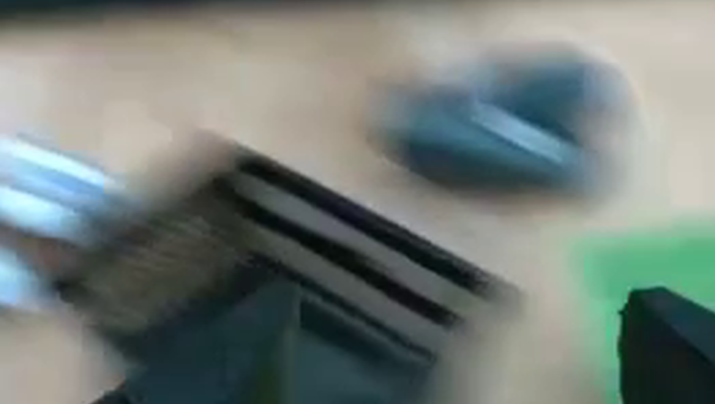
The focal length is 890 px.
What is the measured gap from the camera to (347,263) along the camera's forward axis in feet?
1.20

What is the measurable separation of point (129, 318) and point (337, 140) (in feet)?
0.54

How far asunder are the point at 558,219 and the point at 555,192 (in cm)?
1.9

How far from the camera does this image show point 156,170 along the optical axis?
1.517 feet

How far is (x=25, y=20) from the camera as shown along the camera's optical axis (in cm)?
59.3

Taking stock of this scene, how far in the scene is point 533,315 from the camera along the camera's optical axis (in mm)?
369

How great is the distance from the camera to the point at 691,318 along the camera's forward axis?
0.09m

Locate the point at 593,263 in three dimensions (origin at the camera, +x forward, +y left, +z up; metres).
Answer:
(0.317, -0.084, -0.022)

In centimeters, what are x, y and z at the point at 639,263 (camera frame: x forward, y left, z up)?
(32.2, -10.3, -2.2)

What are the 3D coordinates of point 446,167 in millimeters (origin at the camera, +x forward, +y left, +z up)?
(429, -43, 17)

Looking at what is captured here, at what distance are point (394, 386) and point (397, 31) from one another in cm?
28.6

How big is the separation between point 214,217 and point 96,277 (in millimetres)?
59

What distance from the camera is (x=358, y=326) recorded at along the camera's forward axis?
0.37 meters

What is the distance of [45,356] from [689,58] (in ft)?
1.29

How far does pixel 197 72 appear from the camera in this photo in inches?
21.13

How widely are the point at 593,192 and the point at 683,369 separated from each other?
14.04 inches

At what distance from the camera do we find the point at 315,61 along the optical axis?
21.36 inches

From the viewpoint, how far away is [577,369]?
34.7cm
